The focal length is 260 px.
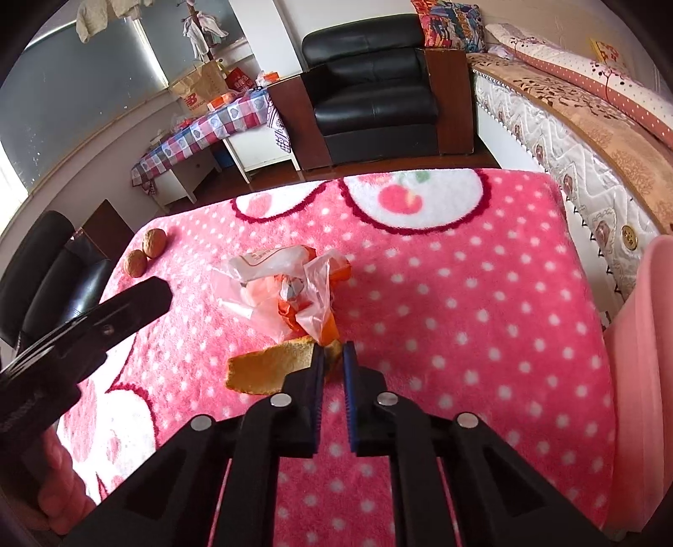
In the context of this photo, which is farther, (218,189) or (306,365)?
(218,189)

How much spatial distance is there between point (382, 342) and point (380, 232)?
0.081m

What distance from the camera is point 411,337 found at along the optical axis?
12.8 centimetres

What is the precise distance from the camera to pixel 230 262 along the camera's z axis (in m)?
0.136

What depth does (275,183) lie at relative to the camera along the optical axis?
1.347 meters

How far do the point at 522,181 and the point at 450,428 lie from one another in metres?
0.190

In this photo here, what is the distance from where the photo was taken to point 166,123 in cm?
151.1

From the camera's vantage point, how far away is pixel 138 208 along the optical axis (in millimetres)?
1452

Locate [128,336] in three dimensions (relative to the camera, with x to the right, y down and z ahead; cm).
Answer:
(-8.9, 2.2, 8.4)

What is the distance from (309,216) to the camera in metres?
0.208

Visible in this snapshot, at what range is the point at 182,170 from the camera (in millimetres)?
1466

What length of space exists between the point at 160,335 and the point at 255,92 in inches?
51.59

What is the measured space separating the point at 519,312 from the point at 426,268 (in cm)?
6.2

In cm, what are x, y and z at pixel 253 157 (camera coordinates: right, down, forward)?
(-47.2, -74.4, 132.2)

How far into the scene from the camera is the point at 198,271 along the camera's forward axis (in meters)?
0.215

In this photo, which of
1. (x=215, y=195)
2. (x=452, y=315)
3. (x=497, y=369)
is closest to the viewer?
(x=497, y=369)

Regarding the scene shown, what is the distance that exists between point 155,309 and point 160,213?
6.905ft

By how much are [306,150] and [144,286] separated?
1282mm

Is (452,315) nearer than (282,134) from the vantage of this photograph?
Yes

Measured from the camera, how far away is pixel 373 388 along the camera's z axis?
87 mm

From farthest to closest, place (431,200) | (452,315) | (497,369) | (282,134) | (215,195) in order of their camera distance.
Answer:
(215,195)
(282,134)
(431,200)
(452,315)
(497,369)

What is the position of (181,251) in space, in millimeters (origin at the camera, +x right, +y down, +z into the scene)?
(-170, -37, 250)

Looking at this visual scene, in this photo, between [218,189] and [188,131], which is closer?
[188,131]
